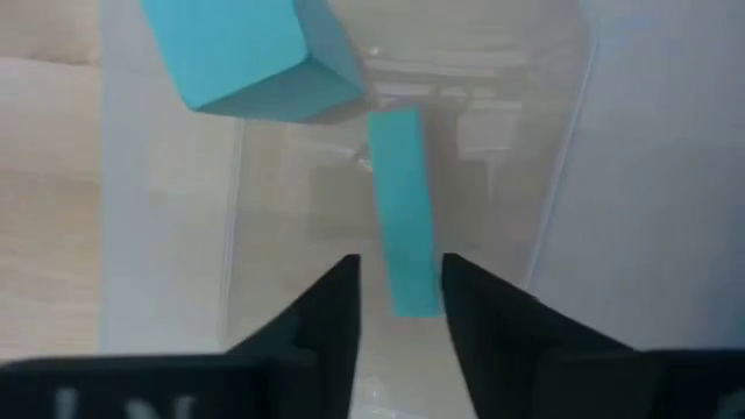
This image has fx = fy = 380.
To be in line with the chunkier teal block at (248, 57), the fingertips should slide 33 millimetres to the left.
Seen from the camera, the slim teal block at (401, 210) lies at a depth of 112 millimetres.
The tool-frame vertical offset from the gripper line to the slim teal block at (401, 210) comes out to 15 millimetres up.
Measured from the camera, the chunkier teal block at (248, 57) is 70 millimetres away.
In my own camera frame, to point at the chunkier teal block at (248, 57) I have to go up.
